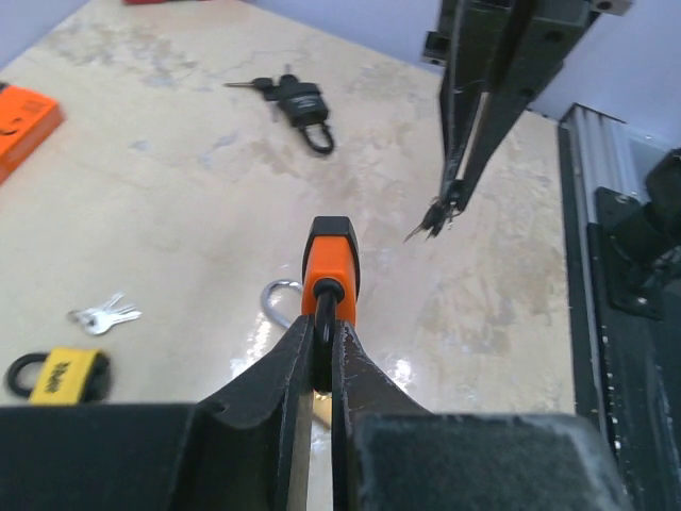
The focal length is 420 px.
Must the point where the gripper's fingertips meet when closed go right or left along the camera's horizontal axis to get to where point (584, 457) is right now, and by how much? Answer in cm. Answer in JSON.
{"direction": "right", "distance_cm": 2.6}

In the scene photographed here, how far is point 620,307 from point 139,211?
547mm

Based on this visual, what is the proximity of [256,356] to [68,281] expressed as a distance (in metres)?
0.178

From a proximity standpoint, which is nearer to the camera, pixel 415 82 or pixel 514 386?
pixel 514 386

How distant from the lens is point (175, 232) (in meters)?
0.411

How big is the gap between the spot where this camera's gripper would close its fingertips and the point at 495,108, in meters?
0.149

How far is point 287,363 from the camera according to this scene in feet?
0.332

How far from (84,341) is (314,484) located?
0.727ft

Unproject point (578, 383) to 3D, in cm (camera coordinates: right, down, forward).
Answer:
(24.4, 13.2, 43.4)

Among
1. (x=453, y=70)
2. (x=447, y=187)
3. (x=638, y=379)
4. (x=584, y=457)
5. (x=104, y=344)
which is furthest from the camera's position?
(x=638, y=379)

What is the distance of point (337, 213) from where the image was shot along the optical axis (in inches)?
18.55

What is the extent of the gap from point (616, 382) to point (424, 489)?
1.660ft

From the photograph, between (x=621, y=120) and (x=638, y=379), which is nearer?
(x=638, y=379)

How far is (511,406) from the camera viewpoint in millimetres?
401

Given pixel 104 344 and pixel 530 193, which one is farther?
pixel 530 193

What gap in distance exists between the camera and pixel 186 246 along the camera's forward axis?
1.330 ft

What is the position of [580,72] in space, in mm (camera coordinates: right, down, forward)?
(376, -300, 662)

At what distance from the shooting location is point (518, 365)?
42.6cm

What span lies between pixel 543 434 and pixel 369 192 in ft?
1.561

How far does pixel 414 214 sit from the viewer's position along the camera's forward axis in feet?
1.633

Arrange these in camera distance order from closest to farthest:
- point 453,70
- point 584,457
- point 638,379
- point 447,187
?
1. point 584,457
2. point 453,70
3. point 447,187
4. point 638,379

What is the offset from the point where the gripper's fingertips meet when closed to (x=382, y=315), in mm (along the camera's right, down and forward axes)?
(44, 33, 270)

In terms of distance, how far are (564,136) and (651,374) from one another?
0.388 meters

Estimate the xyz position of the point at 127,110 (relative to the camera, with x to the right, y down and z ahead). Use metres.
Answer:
(-0.254, -0.172, 0.475)

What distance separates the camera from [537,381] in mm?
422

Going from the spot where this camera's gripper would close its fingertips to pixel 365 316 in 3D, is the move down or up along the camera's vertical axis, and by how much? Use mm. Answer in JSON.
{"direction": "down", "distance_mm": 33}

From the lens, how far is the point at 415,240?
479 mm
